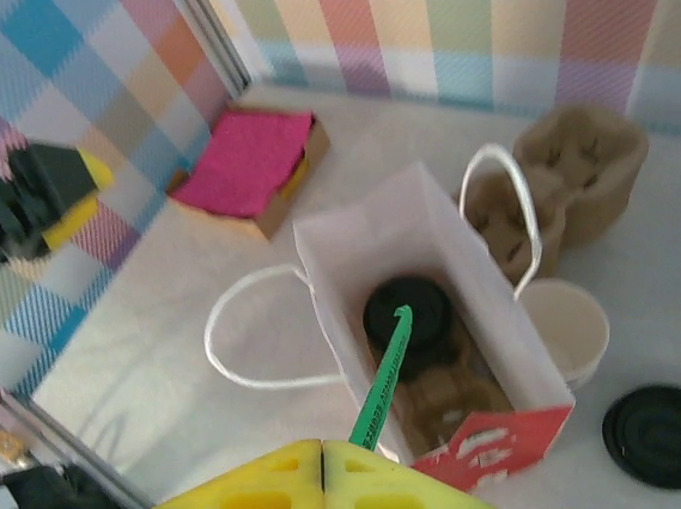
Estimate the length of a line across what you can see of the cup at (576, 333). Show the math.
Actual size ≈ 8.4 cm
Edges: (547, 279), (596, 369)
Size in pixels = sqrt((596 - 547)^2 + (369 - 279)^2) = 102 px
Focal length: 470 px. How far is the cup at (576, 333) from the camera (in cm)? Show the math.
Distance from the camera = focal length * actual size / size in pixels = 470 * 8.4 / 102 = 38.7 cm
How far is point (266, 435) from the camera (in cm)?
59.1
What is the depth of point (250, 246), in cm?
74.0
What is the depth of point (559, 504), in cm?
45.5
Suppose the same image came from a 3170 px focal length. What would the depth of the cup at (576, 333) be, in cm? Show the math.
Distance from the camera = focal length * actual size / size in pixels = 3170 * 8.4 / 102 = 261.1 cm
